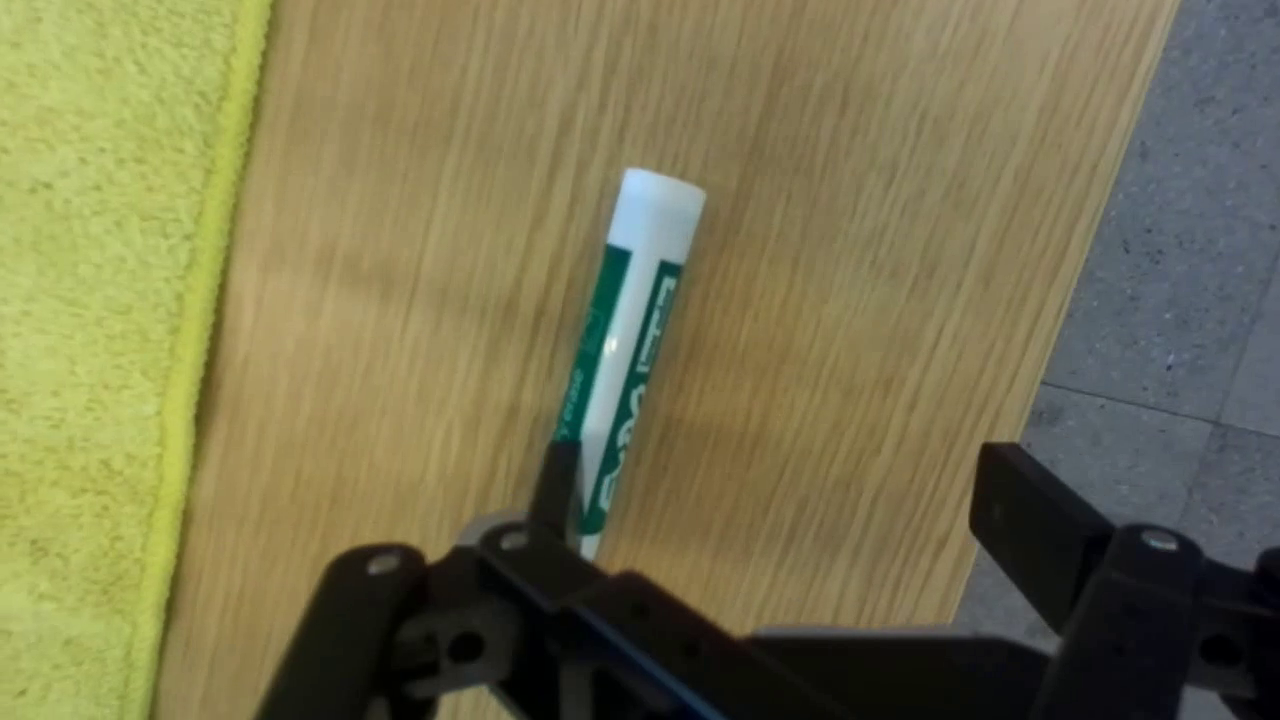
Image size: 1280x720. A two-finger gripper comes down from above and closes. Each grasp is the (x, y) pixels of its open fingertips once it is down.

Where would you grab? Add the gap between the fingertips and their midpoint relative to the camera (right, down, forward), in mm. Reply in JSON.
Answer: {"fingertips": [[537, 296], [704, 345]], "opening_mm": 40, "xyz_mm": [-5, -10, 168]}

